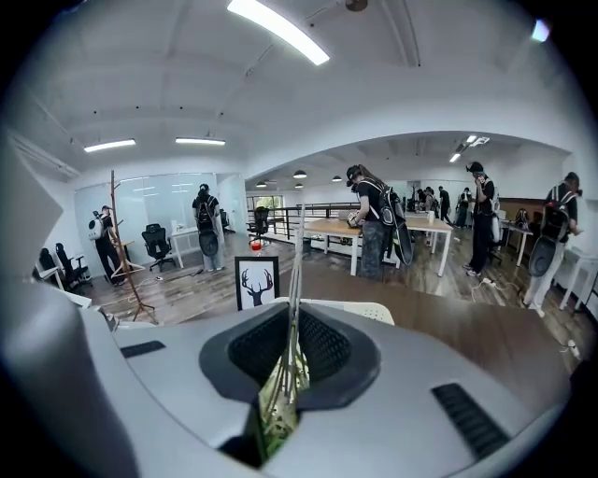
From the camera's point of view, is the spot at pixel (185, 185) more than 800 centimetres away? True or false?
False.
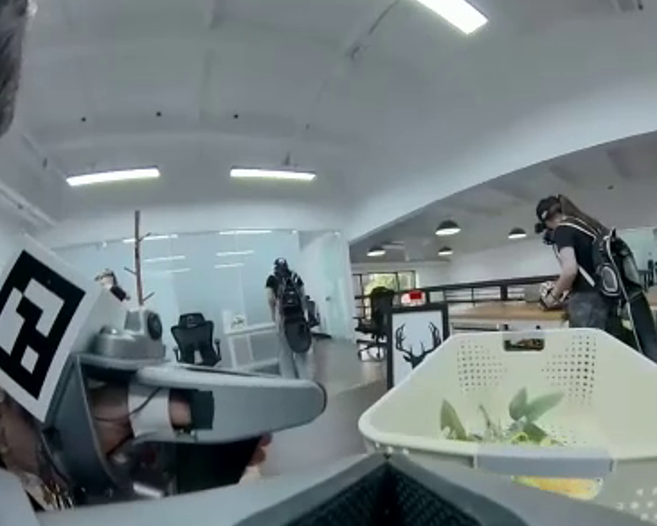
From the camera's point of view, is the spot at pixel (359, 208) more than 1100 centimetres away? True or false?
False.
